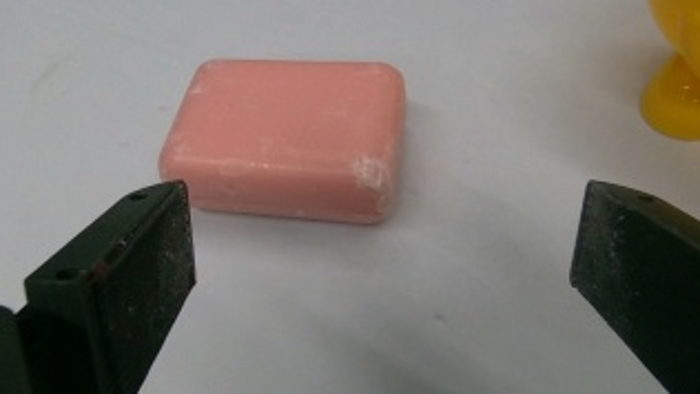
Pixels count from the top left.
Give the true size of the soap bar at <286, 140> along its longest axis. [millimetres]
I'd put the soap bar at <286, 140> at 76 mm.
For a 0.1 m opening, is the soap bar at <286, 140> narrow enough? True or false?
True.
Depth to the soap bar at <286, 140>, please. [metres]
That's 0.149 m.
